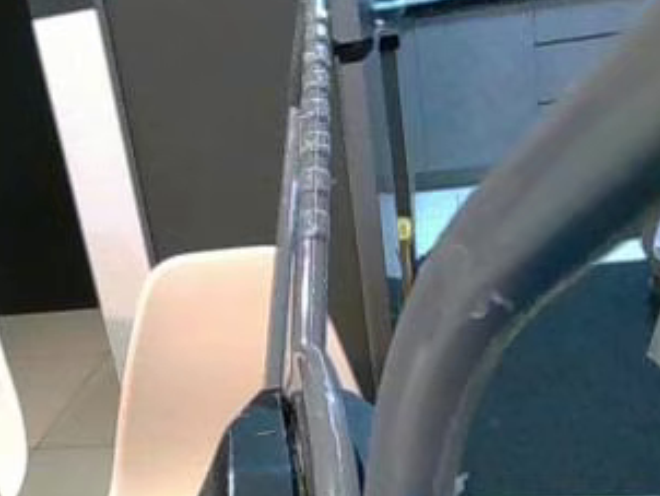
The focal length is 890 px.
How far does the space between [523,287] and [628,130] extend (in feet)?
0.033

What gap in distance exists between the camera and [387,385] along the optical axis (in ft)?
0.187

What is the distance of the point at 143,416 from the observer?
1.112m

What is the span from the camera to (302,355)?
0.317 ft

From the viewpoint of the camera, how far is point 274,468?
81 millimetres

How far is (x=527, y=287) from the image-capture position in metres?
0.049

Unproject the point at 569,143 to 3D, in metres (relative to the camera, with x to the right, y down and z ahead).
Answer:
(0.011, -0.005, 0.045)

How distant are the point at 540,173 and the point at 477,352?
0.012m

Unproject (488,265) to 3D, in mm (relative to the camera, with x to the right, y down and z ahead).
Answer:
(8, 1, 49)

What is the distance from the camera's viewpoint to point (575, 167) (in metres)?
0.045

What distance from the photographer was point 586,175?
0.146 ft

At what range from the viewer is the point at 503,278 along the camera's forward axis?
4.9cm

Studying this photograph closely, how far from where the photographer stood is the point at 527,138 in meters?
0.048

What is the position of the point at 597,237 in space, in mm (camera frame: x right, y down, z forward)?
(13, -1, 46)
